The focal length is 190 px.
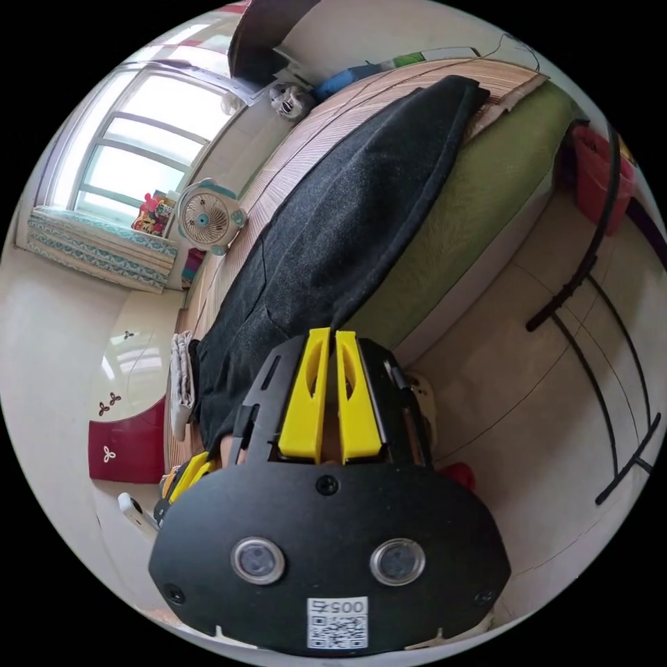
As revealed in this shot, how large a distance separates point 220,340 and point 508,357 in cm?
83.6

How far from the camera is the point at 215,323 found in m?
0.553

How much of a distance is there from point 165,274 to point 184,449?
5.374 feet

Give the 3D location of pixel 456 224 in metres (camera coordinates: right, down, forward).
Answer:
(0.150, -0.140, 0.191)

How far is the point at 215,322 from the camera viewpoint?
55.0 centimetres

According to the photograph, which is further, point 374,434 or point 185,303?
point 185,303

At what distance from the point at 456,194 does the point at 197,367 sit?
0.845m

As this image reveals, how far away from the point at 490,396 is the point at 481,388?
0.129ft

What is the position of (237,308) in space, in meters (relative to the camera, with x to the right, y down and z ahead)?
(-0.247, -0.073, 0.454)

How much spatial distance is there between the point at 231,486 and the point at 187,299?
2.067 metres

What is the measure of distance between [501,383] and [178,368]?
3.362ft

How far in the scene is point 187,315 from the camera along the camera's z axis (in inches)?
54.64

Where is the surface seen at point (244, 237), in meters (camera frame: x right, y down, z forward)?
(-0.326, -0.360, 0.608)

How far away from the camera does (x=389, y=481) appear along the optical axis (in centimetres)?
4.5

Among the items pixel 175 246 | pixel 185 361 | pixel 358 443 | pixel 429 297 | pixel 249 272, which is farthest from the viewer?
pixel 175 246

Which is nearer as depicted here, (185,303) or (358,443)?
(358,443)

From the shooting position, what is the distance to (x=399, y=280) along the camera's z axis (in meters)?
0.229

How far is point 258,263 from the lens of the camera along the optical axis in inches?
16.39

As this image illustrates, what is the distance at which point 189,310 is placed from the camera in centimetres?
139.2

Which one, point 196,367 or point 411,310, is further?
point 196,367

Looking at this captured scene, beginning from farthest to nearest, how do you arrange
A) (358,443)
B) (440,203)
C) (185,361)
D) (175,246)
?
(175,246)
(185,361)
(440,203)
(358,443)

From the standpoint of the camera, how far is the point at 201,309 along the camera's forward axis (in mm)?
918

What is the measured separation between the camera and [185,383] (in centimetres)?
51.5
